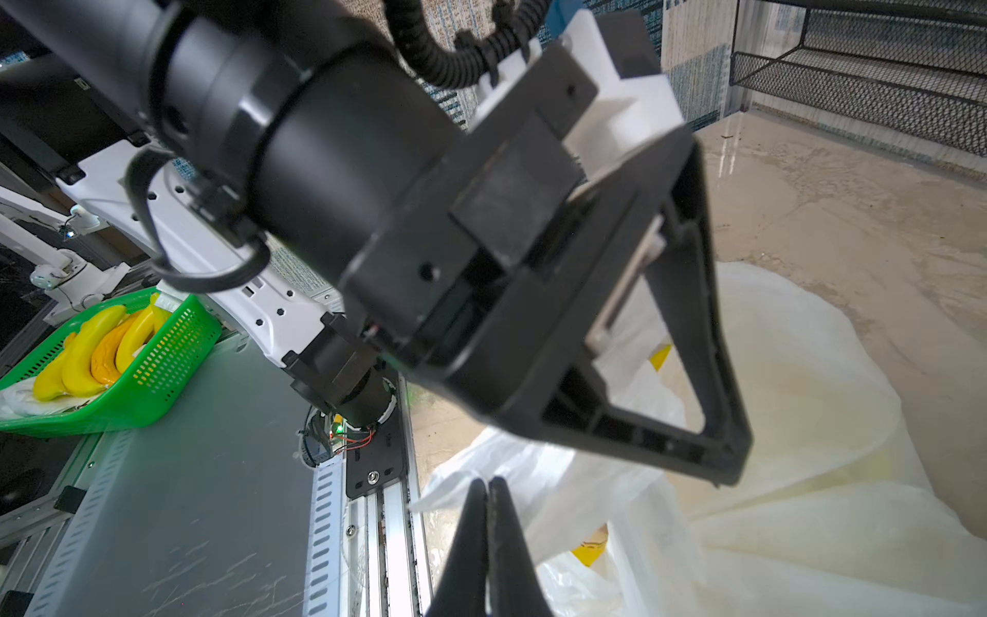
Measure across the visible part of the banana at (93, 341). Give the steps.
True size ~ 14.2 cm
Edges: (79, 396), (102, 310)
Size in pixels = sqrt((102 - 79)**2 + (396 - 310)**2) = 89 px
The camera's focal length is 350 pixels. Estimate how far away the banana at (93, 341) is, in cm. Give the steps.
Distance from the camera = focal length * true size / size in pixels = 350 * 14.2 / 89 = 55.8 cm
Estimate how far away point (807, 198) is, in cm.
47.1
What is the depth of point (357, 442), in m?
0.426
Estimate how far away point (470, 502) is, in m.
0.082
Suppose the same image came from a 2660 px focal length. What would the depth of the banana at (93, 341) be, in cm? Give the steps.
Distance from the camera = focal length * true size / size in pixels = 2660 * 14.2 / 89 = 424.4 cm
